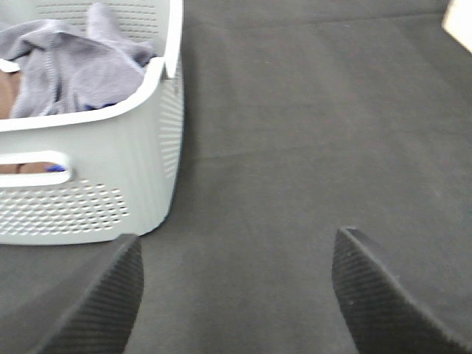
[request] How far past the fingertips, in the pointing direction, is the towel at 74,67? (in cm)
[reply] 34.7
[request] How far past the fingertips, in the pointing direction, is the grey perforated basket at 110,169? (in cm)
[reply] 17.4
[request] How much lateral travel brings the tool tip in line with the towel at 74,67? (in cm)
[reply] 18.5 to the left
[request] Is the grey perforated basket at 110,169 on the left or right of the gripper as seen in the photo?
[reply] left
